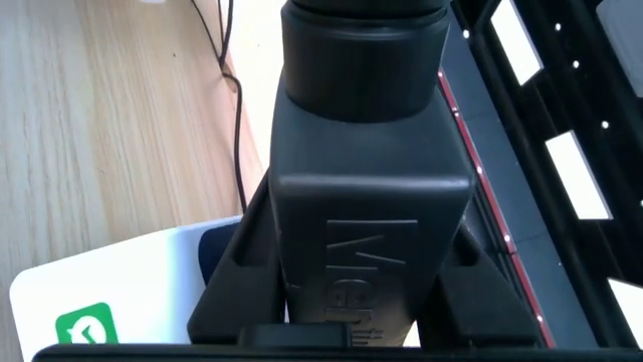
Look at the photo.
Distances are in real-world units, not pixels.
<question>Estimate the distance that separates the spot at pixel column 384, row 212 and the spot at pixel column 429, row 77.</question>
<answer>2.6 cm.</answer>
<question>Estimate the distance that separates the spot at pixel column 420, row 301 and the spot at pixel column 265, row 258.</question>
<answer>3.9 cm.</answer>
<question>Estimate the distance that separates the spot at pixel column 78, row 112 and the spot at pixel column 358, row 265.</question>
<answer>17.1 cm.</answer>
<question>depth of the spot at pixel column 358, row 265</question>
<answer>6.8 cm.</answer>
